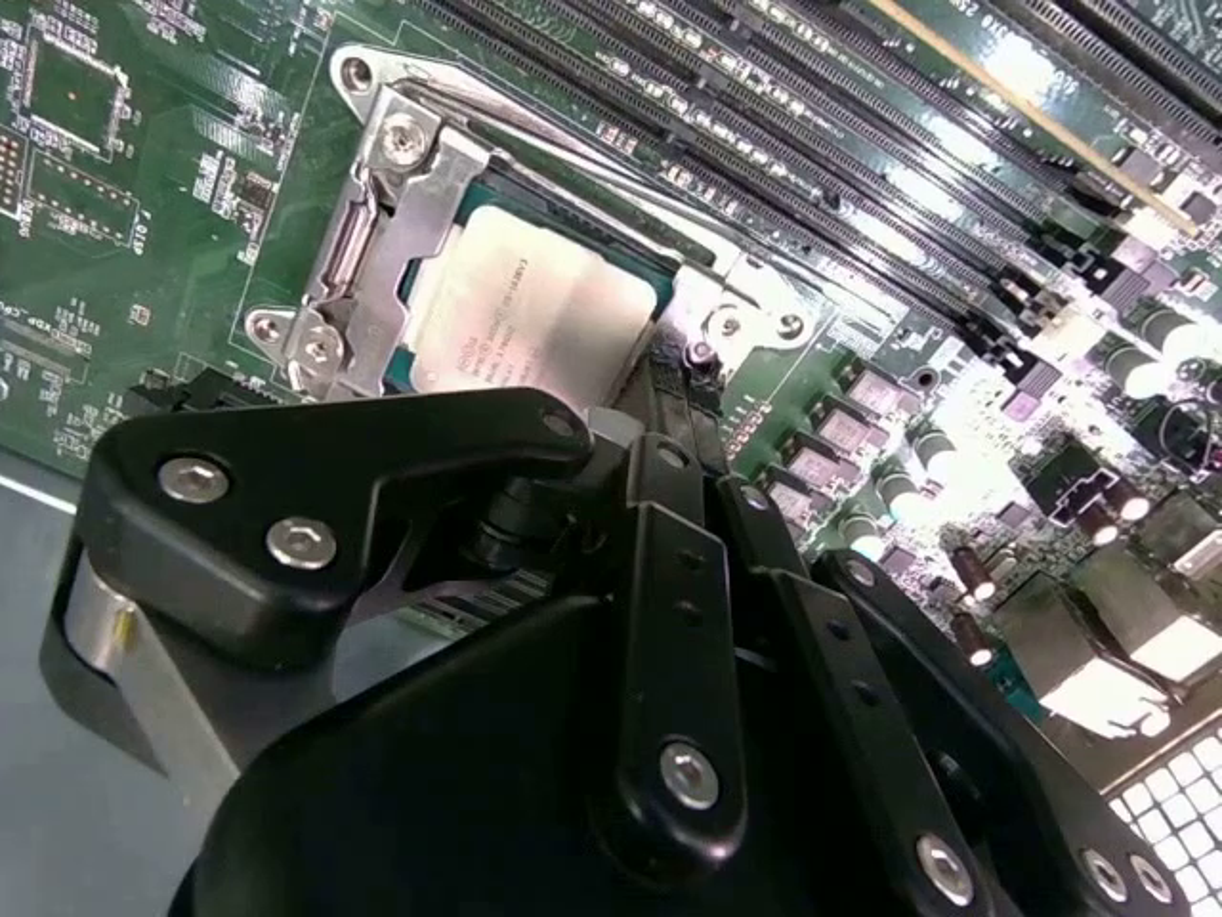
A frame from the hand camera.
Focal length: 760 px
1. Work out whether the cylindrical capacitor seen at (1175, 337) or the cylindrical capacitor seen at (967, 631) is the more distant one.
the cylindrical capacitor seen at (967, 631)
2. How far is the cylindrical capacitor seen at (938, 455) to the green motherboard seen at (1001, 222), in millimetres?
~48 mm
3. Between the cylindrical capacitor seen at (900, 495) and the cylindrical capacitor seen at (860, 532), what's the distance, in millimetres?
~14 mm
